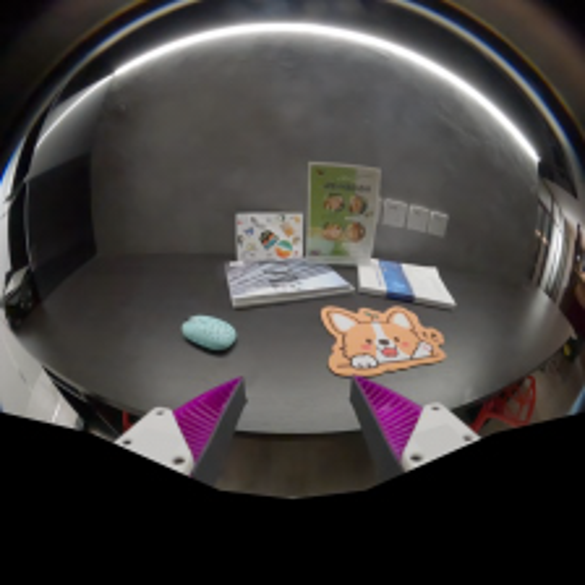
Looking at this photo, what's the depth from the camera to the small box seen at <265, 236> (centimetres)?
69.4 centimetres or so.
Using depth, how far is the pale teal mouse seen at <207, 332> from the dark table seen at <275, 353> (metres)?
I get 0.119 metres.
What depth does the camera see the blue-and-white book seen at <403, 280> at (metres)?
The camera is 0.613 metres from the blue-and-white book seen at <403, 280>.
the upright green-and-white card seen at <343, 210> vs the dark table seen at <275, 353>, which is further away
The upright green-and-white card lies farther out.
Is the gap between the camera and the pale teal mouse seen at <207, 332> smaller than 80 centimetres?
Yep
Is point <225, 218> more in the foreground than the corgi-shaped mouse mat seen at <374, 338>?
Nope
